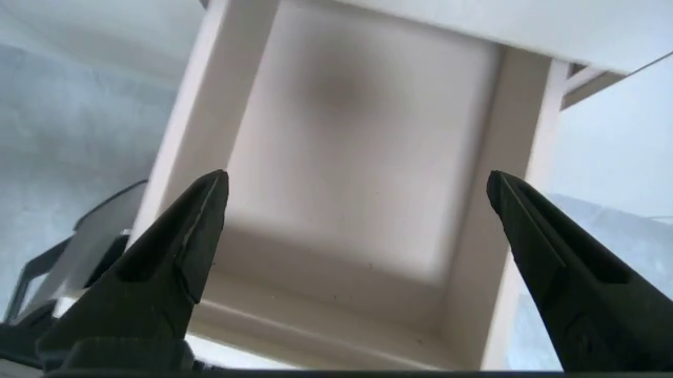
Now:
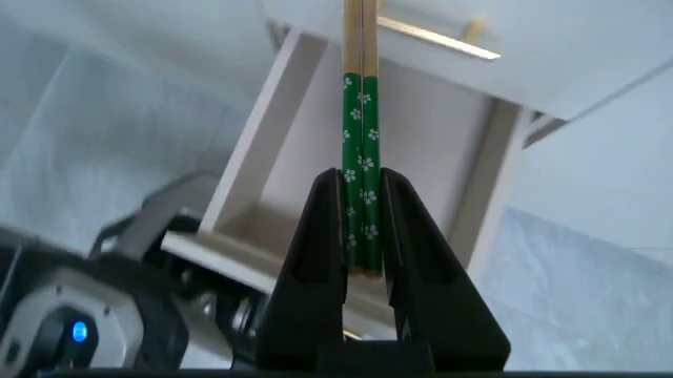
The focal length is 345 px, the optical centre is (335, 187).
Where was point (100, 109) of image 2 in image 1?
[18, 112]
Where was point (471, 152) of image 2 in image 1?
[477, 124]
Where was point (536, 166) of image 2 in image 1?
[561, 134]
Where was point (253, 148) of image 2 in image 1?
[188, 147]
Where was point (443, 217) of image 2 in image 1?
[450, 210]
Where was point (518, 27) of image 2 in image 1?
out of view
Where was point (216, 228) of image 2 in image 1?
hidden
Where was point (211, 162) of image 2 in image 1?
hidden
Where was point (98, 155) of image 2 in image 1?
[23, 168]
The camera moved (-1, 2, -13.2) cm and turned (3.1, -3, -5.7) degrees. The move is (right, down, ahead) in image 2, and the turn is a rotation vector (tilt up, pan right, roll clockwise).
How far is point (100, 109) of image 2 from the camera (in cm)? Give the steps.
In image 1: (18, 112)
Lens distortion: small
Corrected for the turn = (18, 112) rotated by (-3.1, 3, 5.7) degrees = (61, 106)
Parallax in x = 61 - 100 = -39 px
Pixels from centre = 61 - 335 = -274 px
Depth = (focal length · move right - pixels from centre · move ahead) / parallax = (345 · (-1) - (-274) · (-13.2)) / (-39) = (-345 - 3616.8) / (-39) = -3961.8 / (-39) = 101.6 cm
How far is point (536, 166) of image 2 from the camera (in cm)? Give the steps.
In image 1: (561, 134)
Lens distortion: small
Corrected for the turn = (561, 134) rotated by (-3.1, 3, 5.7) degrees = (590, 176)
Parallax in x = 590 - 536 = 54 px
Pixels from centre = 590 - 335 = 255 px
Depth = (focal length · move right - pixels from centre · move ahead) / parallax = (345 · (-1) - 255 · (-13.2)) / 54 = (-345 - (-3366)) / 54 = 3021 / 54 = 55.9 cm
